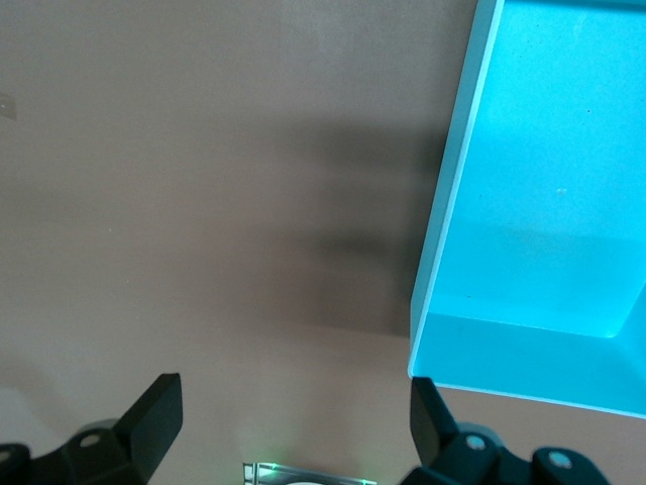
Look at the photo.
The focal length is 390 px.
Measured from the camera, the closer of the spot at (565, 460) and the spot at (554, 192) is the spot at (565, 460).
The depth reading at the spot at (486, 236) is 0.380 meters.
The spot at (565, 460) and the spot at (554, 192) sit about 0.318 meters from each other.
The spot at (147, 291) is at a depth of 0.457 meters.
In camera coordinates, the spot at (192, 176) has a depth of 0.391 meters.
